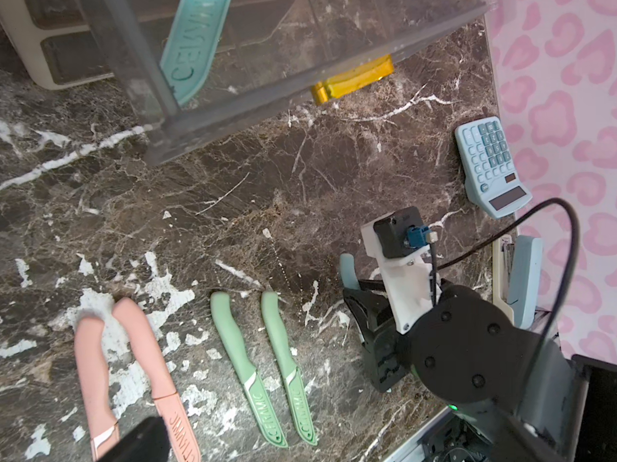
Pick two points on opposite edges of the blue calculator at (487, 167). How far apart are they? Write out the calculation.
Real size ≈ 14.8 cm
Edges: (468, 122), (507, 214)
Size in the image = √((507 - 468)² + (214 - 122)²) = 100 px
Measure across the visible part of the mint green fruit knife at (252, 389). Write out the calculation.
Real size ≈ 16.4 cm
Edges: (214, 292), (274, 445)
Size in the image = √((274 - 214)² + (445 - 292)²) = 164 px
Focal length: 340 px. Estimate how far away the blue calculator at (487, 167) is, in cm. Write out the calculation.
Depth = focal length × real size / size in the image = 340 × 14.8 / 100 = 50.3 cm
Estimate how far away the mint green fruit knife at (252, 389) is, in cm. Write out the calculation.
Depth = focal length × real size / size in the image = 340 × 16.4 / 164 = 34.0 cm
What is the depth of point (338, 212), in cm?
39.8
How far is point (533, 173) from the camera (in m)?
0.668
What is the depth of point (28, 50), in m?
0.206
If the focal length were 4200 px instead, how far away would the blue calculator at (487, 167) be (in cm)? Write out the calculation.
Depth = focal length × real size / size in the image = 4200 × 14.8 / 100 = 621.6 cm
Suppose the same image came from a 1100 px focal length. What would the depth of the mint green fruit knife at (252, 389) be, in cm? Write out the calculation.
Depth = focal length × real size / size in the image = 1100 × 16.4 / 164 = 110.0 cm
